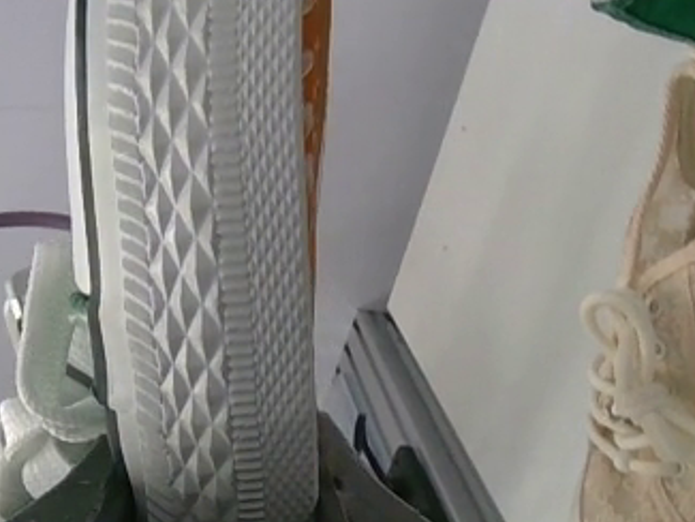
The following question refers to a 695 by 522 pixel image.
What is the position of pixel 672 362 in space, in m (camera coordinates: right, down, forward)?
(0.117, 0.037, 0.317)

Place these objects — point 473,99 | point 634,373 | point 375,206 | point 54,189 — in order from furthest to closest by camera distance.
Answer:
point 375,206 > point 54,189 > point 473,99 > point 634,373

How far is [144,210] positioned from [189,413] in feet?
0.080

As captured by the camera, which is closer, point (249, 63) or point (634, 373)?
point (249, 63)

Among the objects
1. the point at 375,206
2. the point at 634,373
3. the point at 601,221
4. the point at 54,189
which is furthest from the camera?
the point at 375,206

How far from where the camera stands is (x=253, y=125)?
92mm

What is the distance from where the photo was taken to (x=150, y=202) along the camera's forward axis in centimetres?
9.3

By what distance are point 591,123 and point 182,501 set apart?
1.551ft

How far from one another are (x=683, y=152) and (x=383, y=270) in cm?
52.7

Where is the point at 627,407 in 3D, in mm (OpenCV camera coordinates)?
(100, 53, 310)

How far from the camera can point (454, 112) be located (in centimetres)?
73.1

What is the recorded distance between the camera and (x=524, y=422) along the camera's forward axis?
0.537 metres

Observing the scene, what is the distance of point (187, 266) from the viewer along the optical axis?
0.306 ft

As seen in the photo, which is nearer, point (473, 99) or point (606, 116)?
point (606, 116)

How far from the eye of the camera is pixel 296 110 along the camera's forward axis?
0.309 feet

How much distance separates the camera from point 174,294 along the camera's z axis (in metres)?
0.094

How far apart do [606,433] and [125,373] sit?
30.3 cm

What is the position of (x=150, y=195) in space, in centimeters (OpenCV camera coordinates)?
(-2.2, -0.7, 9.3)

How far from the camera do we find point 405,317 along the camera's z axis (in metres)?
0.757

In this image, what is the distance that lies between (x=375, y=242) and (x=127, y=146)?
0.745 meters

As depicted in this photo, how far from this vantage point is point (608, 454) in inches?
13.96

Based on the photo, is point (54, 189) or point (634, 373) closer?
point (634, 373)

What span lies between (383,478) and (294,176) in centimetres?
64.3
